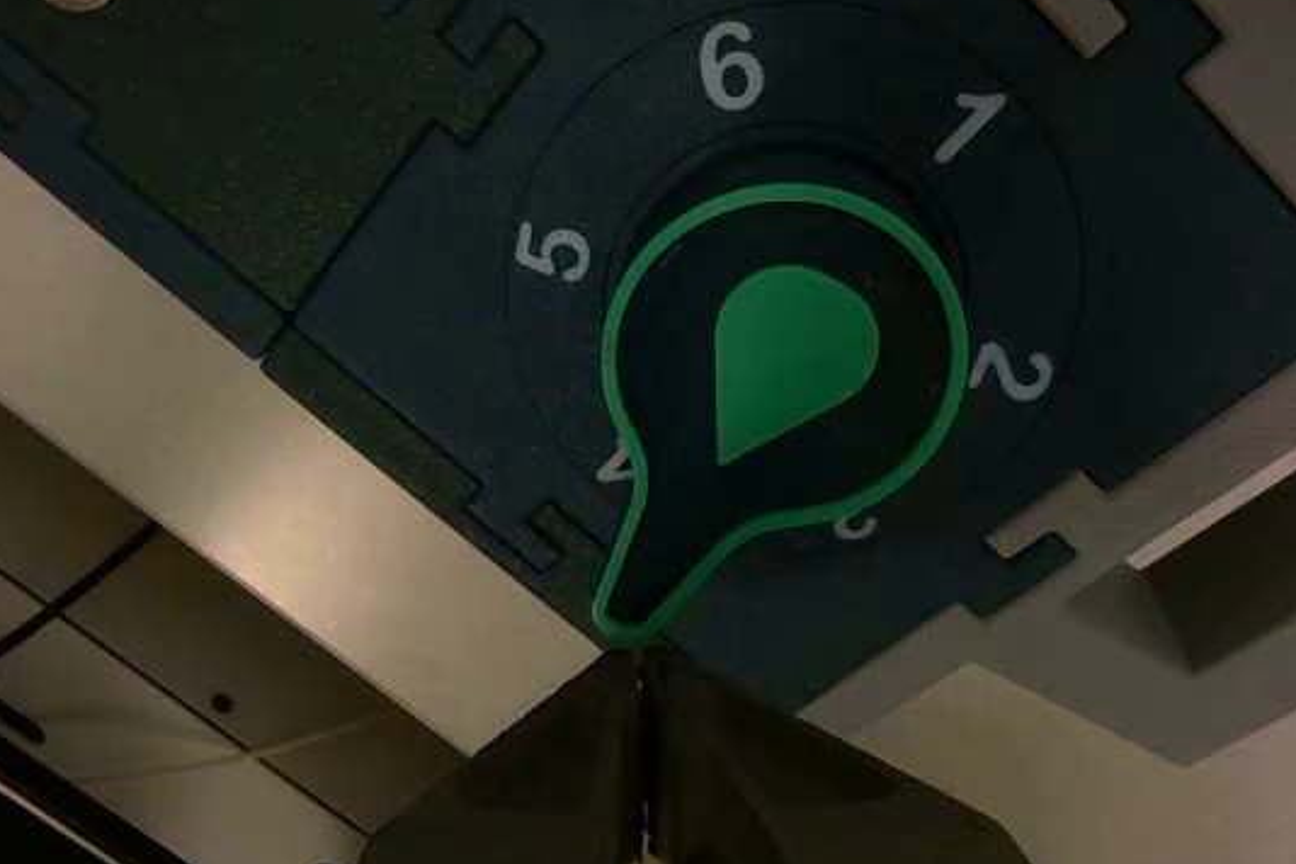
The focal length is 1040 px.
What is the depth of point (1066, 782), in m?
0.274
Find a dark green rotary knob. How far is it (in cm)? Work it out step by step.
Location: (794, 357)
Edge pixels: (648, 238), (818, 522)
Size in pixels = sqrt((818 - 648)^2 + (522 - 238)^2) = 331 px
True size ≈ 3.9 cm
Depth = focal length * true size / size in pixels = 1040 * 3.9 / 331 = 12.3 cm
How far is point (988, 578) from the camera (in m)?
0.148
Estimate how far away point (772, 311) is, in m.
0.115
